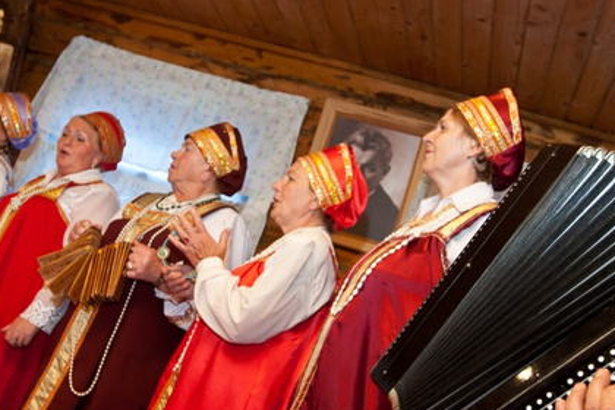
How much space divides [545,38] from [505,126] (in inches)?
75.3

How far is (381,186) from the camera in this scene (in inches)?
186

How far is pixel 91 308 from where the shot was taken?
8.15ft

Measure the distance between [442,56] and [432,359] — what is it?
3425mm

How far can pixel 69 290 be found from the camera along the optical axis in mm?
2492

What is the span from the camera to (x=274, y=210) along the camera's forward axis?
246 cm

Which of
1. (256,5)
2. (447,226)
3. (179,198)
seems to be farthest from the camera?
(256,5)

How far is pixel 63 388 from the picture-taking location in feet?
7.66

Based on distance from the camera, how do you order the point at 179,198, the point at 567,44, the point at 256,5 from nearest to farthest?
the point at 179,198
the point at 567,44
the point at 256,5

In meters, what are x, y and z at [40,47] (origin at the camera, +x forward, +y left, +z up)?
(5.38, 1.88, 1.09)

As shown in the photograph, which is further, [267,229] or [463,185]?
[267,229]

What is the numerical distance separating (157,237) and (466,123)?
3.52 ft

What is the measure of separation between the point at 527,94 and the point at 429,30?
0.78 metres

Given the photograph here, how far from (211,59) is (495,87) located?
1.86m

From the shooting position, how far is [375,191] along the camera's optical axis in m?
4.72

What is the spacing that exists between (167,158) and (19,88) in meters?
1.31

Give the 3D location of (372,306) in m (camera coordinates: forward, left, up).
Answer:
(1.74, -0.15, -0.24)

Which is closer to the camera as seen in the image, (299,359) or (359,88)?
(299,359)

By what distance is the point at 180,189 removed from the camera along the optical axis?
2.80m

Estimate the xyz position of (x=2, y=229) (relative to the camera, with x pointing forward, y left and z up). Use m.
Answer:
(3.05, 1.24, -0.10)

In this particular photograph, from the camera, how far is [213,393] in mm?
2039

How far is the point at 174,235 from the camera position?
96.8 inches

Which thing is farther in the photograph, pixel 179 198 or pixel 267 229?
pixel 267 229
